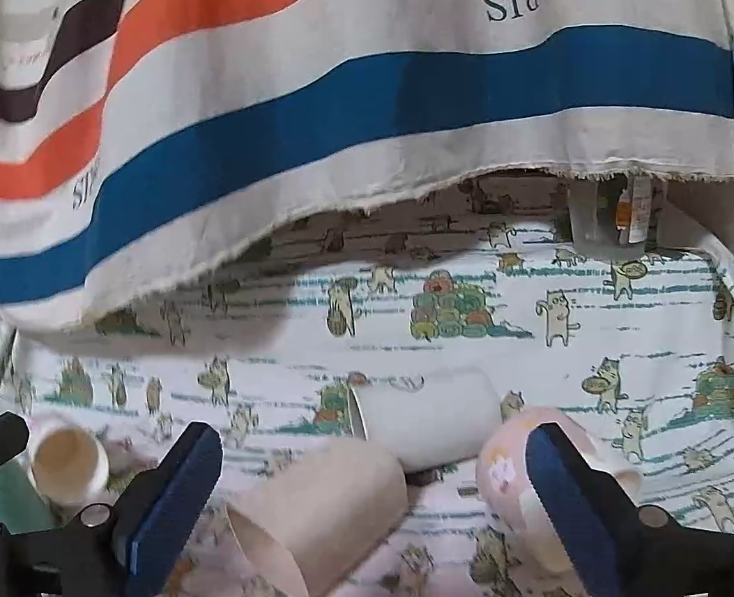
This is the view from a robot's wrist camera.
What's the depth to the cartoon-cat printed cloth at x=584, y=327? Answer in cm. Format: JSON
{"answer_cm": 35.1}
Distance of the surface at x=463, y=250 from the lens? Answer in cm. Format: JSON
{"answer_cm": 41.1}
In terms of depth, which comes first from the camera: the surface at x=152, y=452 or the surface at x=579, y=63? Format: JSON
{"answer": "surface at x=579, y=63"}
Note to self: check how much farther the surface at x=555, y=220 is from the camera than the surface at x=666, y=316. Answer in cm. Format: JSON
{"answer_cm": 11.3}
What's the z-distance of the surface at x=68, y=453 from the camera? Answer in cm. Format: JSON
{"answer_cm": 31.2}
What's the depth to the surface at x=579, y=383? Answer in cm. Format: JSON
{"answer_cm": 35.4}
